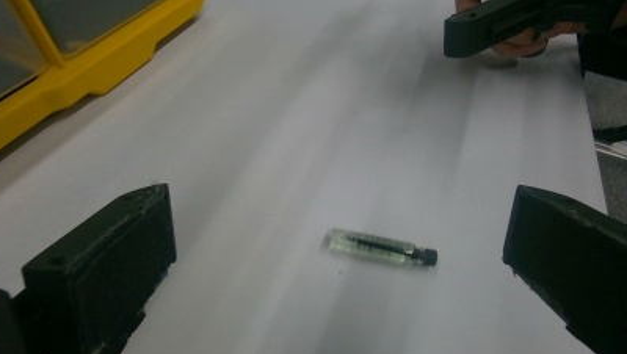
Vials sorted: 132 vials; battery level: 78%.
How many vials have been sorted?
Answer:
A total of 132 vials have been sorted.
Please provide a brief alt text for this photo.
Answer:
Small clear vial with a dark cap between gripper jaws
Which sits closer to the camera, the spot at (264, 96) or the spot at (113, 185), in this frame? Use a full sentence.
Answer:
Of the two, the spot at (264, 96) and the spot at (113, 185), the one nearest the camera is the spot at (113, 185).
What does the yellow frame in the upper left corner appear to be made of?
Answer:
Plastic, by its appearance
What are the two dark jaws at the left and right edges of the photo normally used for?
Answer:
Gripping and holding objects
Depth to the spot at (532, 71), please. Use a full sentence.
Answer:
Measured from the camera, the spot at (532, 71) is 0.287 m away.
